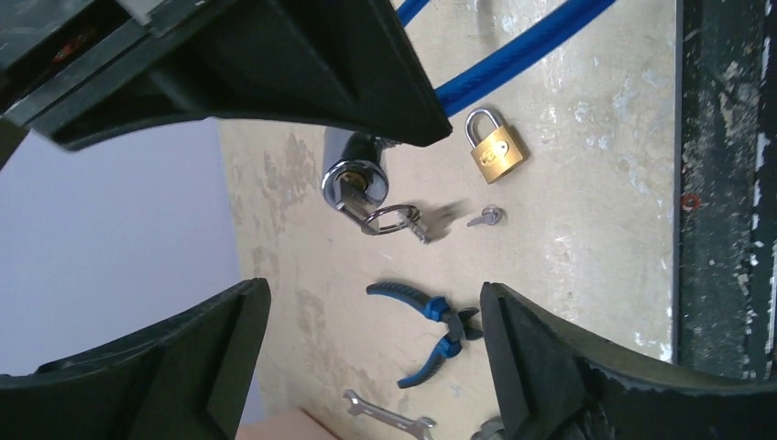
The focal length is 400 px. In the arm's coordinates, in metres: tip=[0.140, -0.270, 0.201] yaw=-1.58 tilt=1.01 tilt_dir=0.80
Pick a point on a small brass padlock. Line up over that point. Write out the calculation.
Small brass padlock: pixel (497, 151)
Where the gripper would land: (587, 221)
Offset right in the picture ≈ -0.066 m
Offset up in the picture ≈ 0.045 m
Picture right, in the arm's axes = (cos(yaw), sin(yaw)) = (cos(-1.58), sin(-1.58)) = (-0.009, -1.000)
Picture up, in the arm's axes = (-sin(yaw), cos(yaw)) = (1.000, -0.009)
Move = offset right · picture right + offset up · picture up = -0.066 · (-0.009, -1.000) + 0.045 · (1.000, -0.009) = (0.046, 0.066) m
Target = tip + move = (0.140, -0.270) + (0.046, 0.066) = (0.186, -0.204) m
Distance to move = √(0.046² + 0.066²) = 0.080 m
Already lined up (within 0.02 m)? 0.080 ≥ 0.02, so no
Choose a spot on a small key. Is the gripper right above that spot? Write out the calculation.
Small key: pixel (489, 217)
Where the gripper would land: (587, 221)
Offset right in the picture ≈ -0.076 m
Offset up in the picture ≈ -0.008 m
Picture right, in the arm's axes = (cos(yaw), sin(yaw)) = (cos(-1.58), sin(-1.58)) = (-0.009, -1.000)
Picture up, in the arm's axes = (-sin(yaw), cos(yaw)) = (1.000, -0.009)
Move = offset right · picture right + offset up · picture up = -0.076 · (-0.009, -1.000) + (-0.008) · (1.000, -0.009) = (-0.007, 0.076) m
Target = tip + move = (0.140, -0.270) + (-0.007, 0.076) = (0.133, -0.194) m
Distance to move = √((-0.007)² + 0.076²) = 0.076 m
Lined up (within 0.02 m)? 0.076 ≥ 0.02, so no
